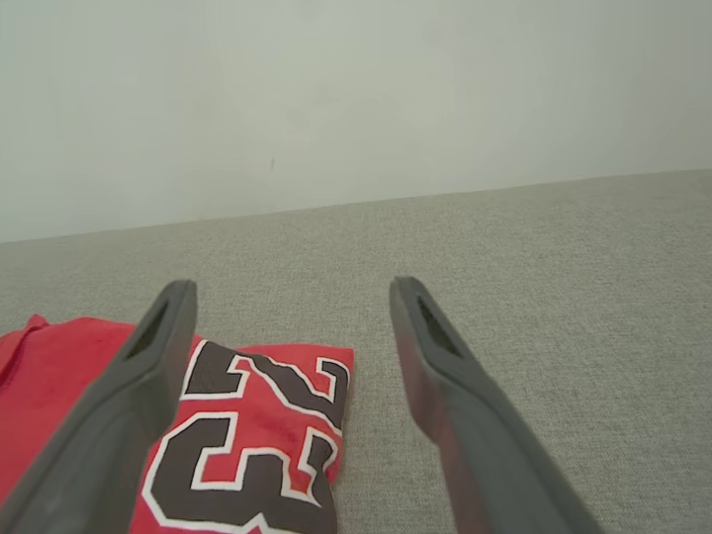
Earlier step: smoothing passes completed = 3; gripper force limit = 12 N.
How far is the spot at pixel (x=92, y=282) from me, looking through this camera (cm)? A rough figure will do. 37 centimeters, roughly.
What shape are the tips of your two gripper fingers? Rounded and tapered
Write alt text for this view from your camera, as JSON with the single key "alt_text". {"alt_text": "Red fabric with black and white lettering on a grey surface, seen between two dark gripper fingers"}
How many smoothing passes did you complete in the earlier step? 3 passes
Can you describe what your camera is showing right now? Two dark gripper fingers reach over a grey textured surface where a piece of red fabric with white-edged black markings lies at the lower left, with a pale plain wall behind.
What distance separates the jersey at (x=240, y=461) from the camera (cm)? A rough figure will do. The depth is 18 centimeters.
